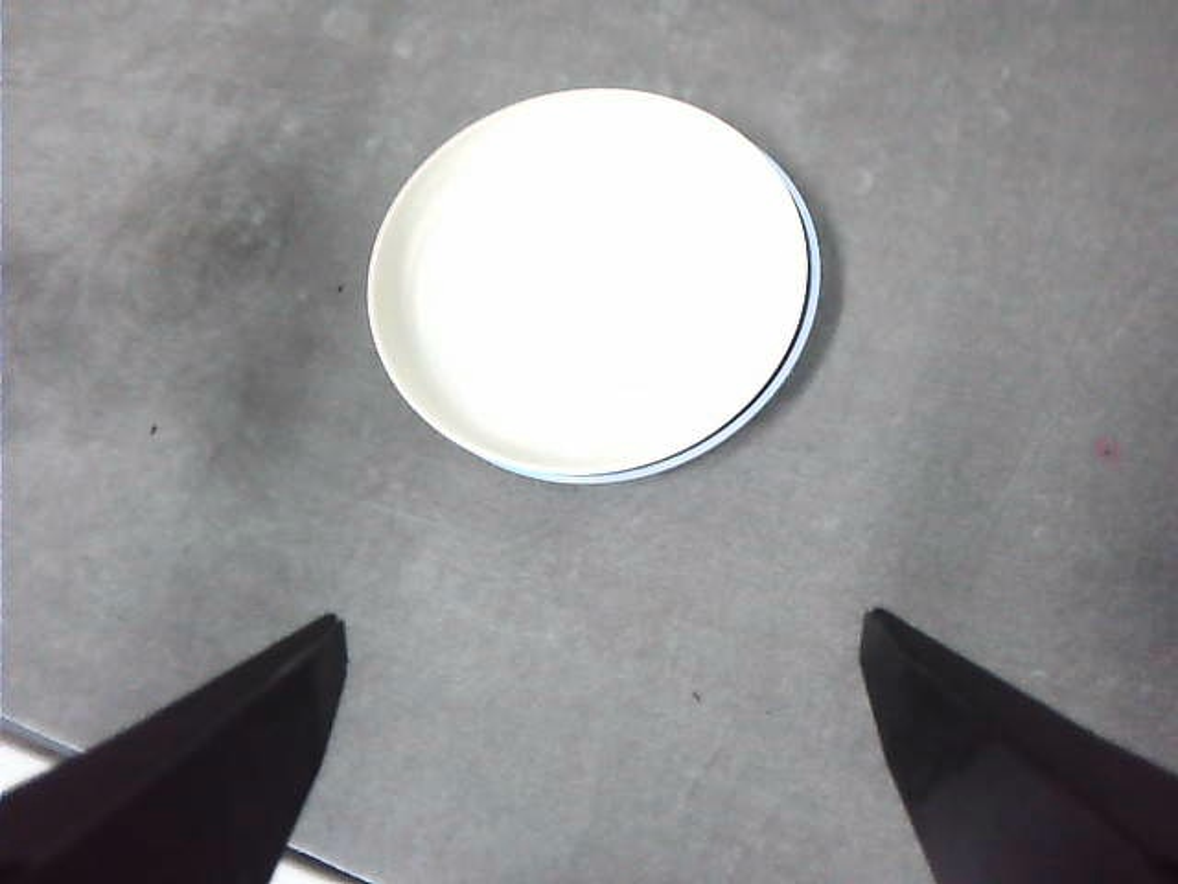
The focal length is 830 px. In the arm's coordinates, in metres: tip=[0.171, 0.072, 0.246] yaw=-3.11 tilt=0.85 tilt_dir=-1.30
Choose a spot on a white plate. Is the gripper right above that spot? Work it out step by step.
White plate: at (589, 277)
Spot straight below the gripper: (755, 767)
Gap right in the image ≈ -0.064 m
Gap up in the image ≈ 0.228 m
Image right, in the arm's axes = (cos(yaw), sin(yaw)) = (cos(-3.11), sin(-3.11)) = (-1.000, -0.032)
Image up, in the arm's axes = (-sin(yaw), cos(yaw)) = (0.032, -1.000)
Move = gap right * image right + gap up * image up = -0.064 * (-1.000, -0.032) + 0.228 * (0.032, -1.000) = (0.071, -0.226) m
Target = tip + move = (0.171, 0.072) + (0.071, -0.226) = (0.242, -0.154) m
Distance to move = sqrt(0.071^2 + (-0.226)^2) = 0.237 m
Lined up (within 0.02 m)? 0.237 >= 0.02, so no
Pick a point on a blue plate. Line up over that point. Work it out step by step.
Blue plate: at (808, 314)
Spot straight below the gripper: (755, 767)
Gap right in the image ≈ 0.040 m
Gap up in the image ≈ 0.182 m
Image right, in the arm's axes = (cos(yaw), sin(yaw)) = (cos(-3.11), sin(-3.11)) = (-1.000, -0.032)
Image up, in the arm's axes = (-sin(yaw), cos(yaw)) = (0.032, -1.000)
Move = gap right * image right + gap up * image up = 0.040 * (-1.000, -0.032) + 0.182 * (0.032, -1.000) = (-0.034, -0.183) m
Target = tip + move = (0.171, 0.072) + (-0.034, -0.183) = (0.137, -0.111) m
Distance to move = sqrt((-0.034)^2 + (-0.183)^2) = 0.186 m
Already lined up (within 0.02 m)? 0.186 >= 0.02, so no
